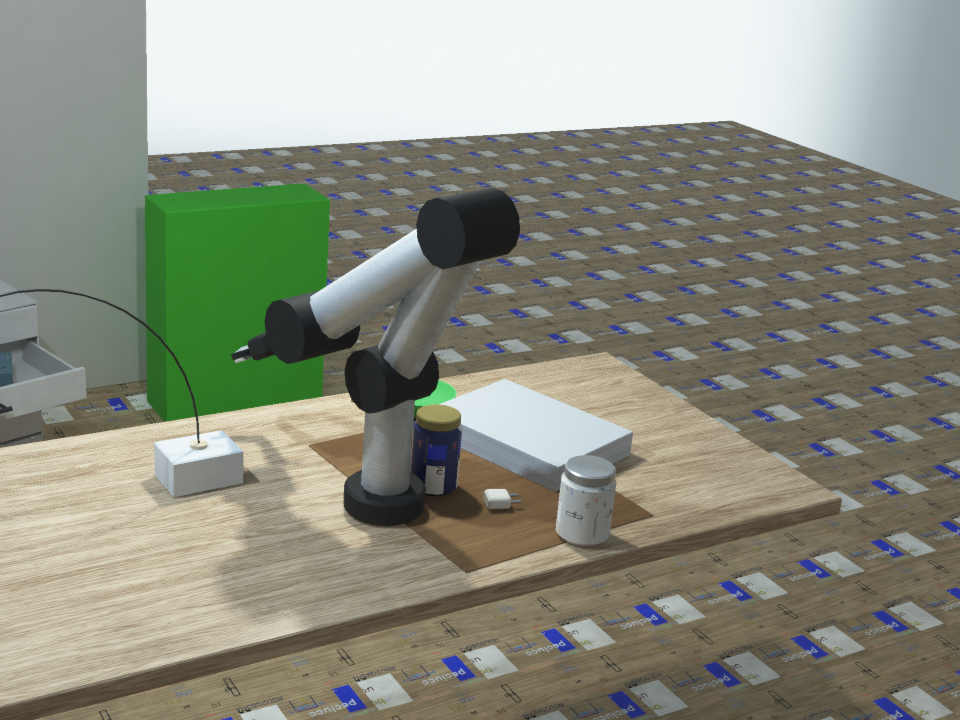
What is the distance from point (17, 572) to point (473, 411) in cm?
71.8

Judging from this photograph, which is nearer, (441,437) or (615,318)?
(441,437)

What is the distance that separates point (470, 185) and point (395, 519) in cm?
455.0

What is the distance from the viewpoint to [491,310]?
479.9 cm

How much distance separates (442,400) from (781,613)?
1.289 metres

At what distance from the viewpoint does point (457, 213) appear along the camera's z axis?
1.594 metres

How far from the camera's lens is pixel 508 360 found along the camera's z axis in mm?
4391

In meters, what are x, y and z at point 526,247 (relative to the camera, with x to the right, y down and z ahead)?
(0.183, -0.443, 5.492)

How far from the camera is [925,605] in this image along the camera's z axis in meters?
3.214

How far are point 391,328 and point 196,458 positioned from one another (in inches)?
13.43

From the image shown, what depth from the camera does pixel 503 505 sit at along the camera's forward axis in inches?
74.97

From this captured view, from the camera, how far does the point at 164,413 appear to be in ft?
12.364

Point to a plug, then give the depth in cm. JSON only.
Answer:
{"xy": [499, 499], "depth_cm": 190.2}

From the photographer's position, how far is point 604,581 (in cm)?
319.9

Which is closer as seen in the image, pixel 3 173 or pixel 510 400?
pixel 510 400

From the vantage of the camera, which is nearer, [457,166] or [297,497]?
[297,497]

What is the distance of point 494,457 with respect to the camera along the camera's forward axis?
6.674 ft

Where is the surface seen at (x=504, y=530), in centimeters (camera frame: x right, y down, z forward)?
(3.3, 22.7, 185.8)
